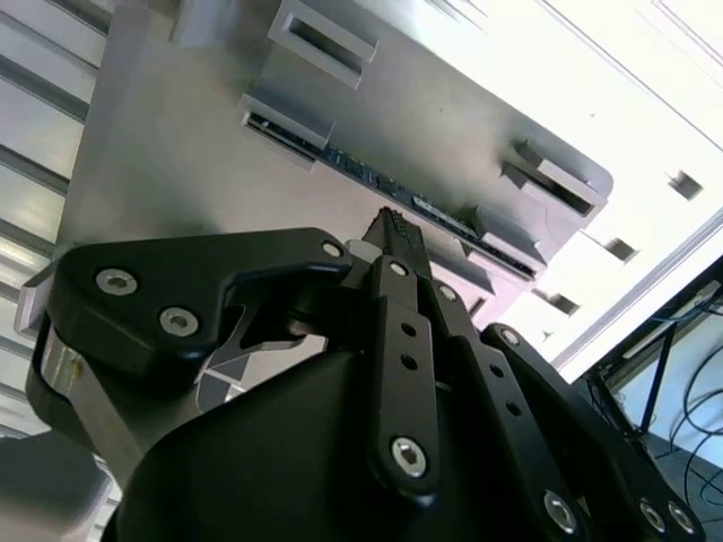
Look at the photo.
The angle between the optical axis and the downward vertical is 31 deg.
